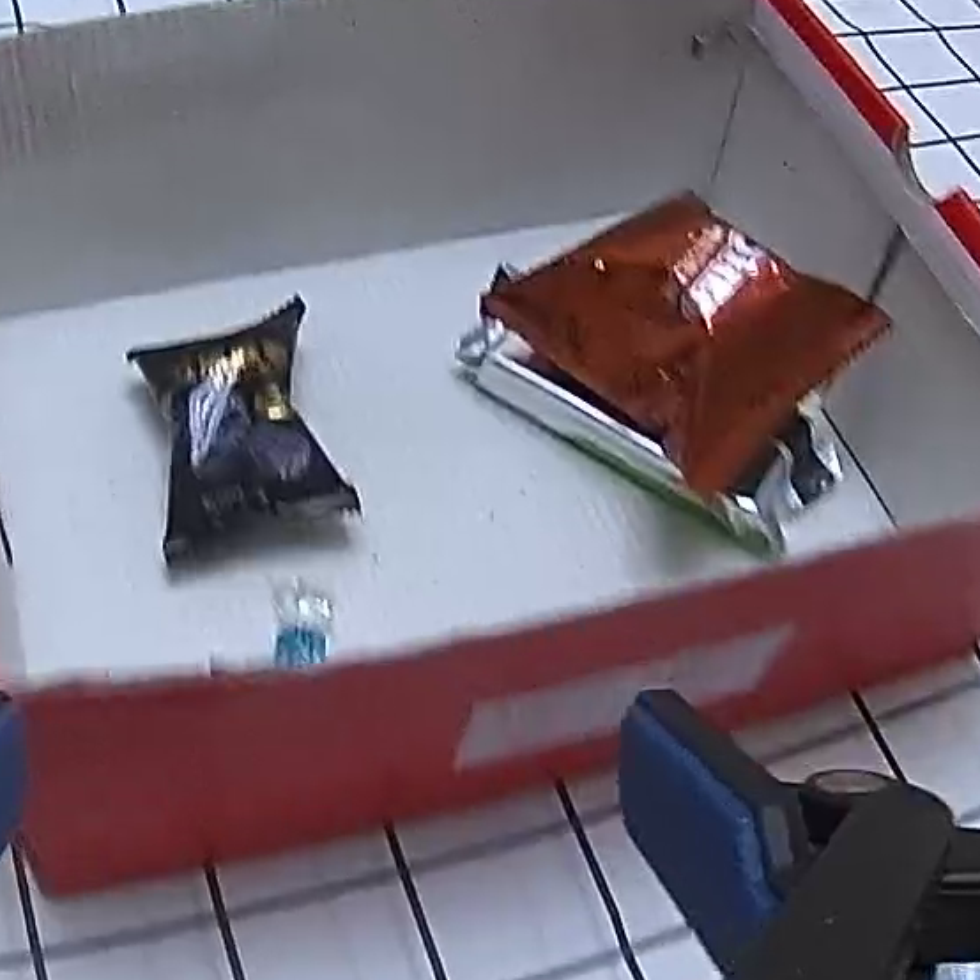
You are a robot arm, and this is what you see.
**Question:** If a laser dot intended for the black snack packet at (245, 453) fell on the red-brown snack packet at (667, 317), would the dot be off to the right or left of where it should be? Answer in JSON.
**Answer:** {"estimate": "right"}

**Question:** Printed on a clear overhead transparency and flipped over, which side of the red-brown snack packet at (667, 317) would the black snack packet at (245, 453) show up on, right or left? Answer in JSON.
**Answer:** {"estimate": "right"}

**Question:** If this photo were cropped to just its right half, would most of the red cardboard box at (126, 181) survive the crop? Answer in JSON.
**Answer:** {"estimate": "no"}

